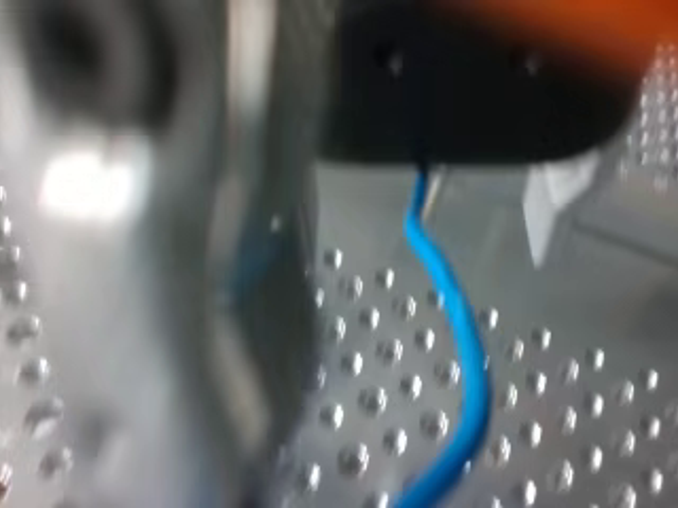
[request] How far does the surface at <1, 259> lie from the point of view of this shot?
A: 222 mm B: 141 mm C: 350 mm
[reply] A
[request] How far does the surface at <528, 388> lie from the point of view of this shot?
A: 422 mm B: 60 mm C: 220 mm D: 115 mm
[reply] C
[request] How far does the surface at <354, 284> lie from the point of view of this shot?
A: 1019 mm B: 498 mm C: 2083 mm D: 244 mm
[reply] D
[request] How far does the surface at <640, 401> lie from the point of view of this shot?
A: 226 mm B: 126 mm C: 71 mm
[reply] A
